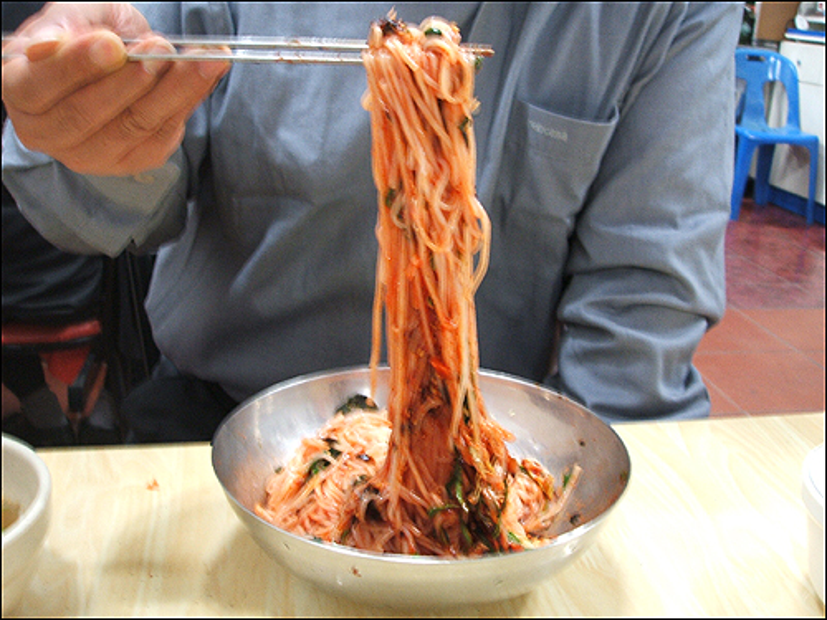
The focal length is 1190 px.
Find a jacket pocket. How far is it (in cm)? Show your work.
Pixel: (553, 157)
Edge pixels: (525, 209), (616, 108)
Size in pixels = sqrt((616 - 525)^2 + (209 - 108)^2) = 136 px
Real size ≈ 14.3 cm
Distance = focal length * real size / size in pixels = 1190 * 14.3 / 136 = 125.1 cm
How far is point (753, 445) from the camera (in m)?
1.028
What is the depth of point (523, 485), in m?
0.913
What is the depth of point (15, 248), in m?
1.678
